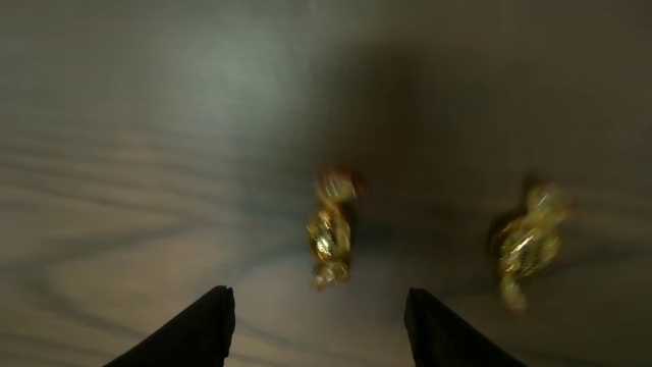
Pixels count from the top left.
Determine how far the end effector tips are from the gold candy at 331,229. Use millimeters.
The fingertips are 49 millimeters from the gold candy at 331,229.
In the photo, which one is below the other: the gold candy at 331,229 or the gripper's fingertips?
The gripper's fingertips appear below the gold candy at 331,229 in the photo.
